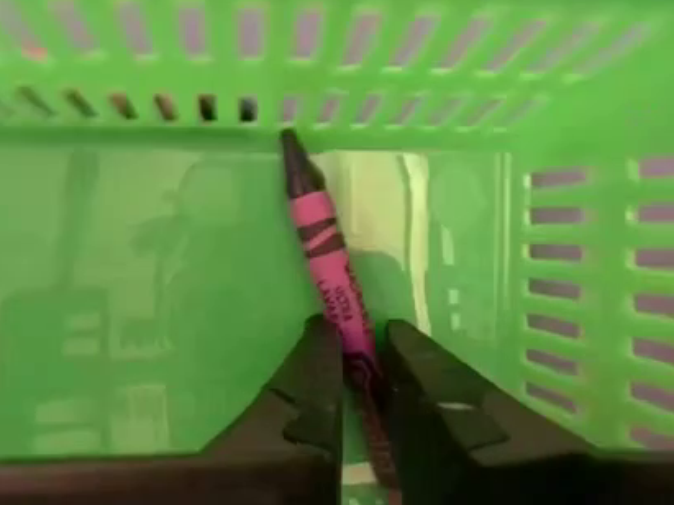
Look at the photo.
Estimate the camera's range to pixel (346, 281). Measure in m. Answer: 0.099 metres
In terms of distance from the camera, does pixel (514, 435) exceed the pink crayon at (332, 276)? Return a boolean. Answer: False
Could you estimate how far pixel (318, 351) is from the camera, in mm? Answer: 88 millimetres
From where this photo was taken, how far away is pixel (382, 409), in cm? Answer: 9.9 centimetres
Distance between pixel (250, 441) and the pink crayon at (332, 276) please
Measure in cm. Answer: 4.3 centimetres
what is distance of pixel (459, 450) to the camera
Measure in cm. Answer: 6.2 centimetres
